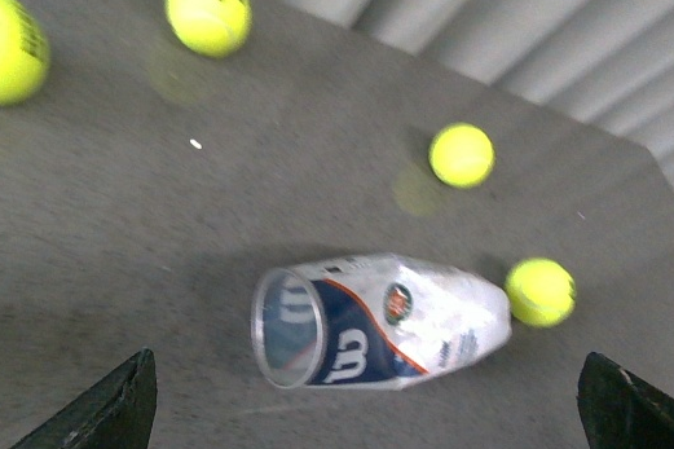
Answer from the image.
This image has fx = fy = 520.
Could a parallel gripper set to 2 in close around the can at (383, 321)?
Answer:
Nope
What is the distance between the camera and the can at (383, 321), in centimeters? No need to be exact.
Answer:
34 cm
